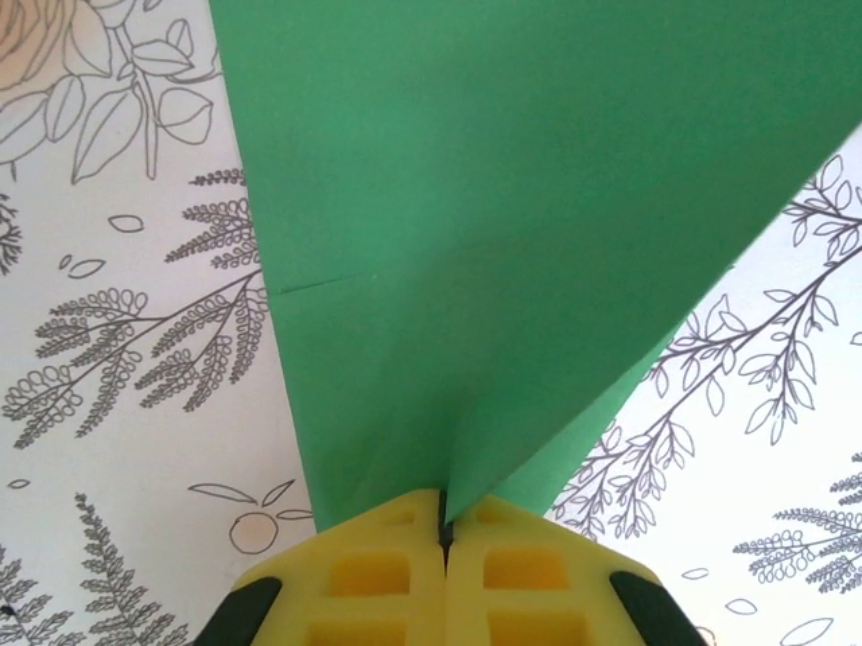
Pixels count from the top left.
Verify: TCP axis passes within 1.3 inches of the green paper sheet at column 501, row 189. True or false? Answer: False
Ignoring left-right and up-down, how far ahead of the fingers along the gripper's pointing direction is the green paper sheet? Answer: 0.9 inches
